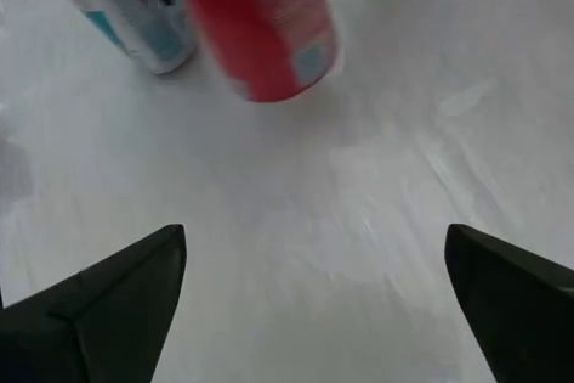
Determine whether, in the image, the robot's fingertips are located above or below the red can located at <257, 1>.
below
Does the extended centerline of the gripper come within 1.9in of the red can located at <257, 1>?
no
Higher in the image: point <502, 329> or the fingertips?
the fingertips
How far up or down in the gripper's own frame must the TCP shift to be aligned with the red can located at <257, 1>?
up: 2.7in
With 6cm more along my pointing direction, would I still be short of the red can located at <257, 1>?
yes
